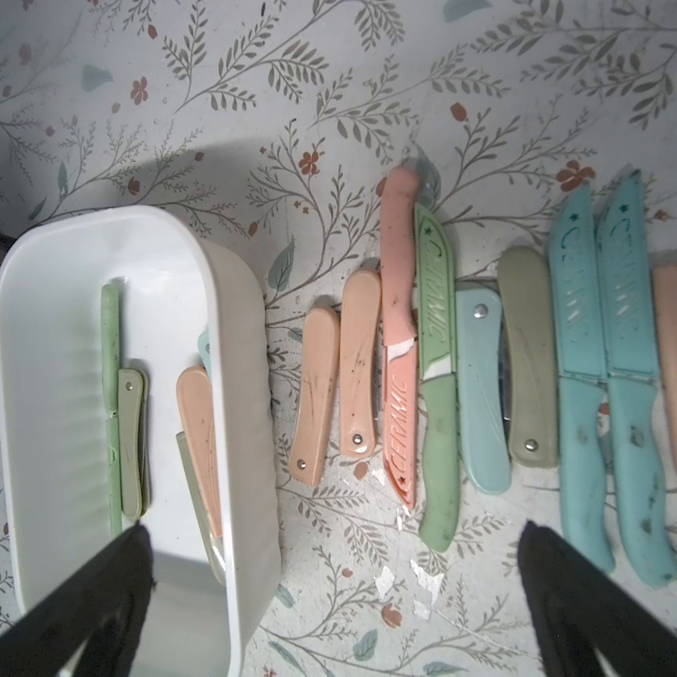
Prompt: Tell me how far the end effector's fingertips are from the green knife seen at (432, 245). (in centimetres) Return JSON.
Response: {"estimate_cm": 14.6}

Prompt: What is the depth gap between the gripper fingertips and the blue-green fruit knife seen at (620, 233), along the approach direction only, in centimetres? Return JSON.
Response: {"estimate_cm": 10.8}

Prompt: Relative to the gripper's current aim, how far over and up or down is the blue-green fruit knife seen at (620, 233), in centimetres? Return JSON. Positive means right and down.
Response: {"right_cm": 12.3, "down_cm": -4.9}

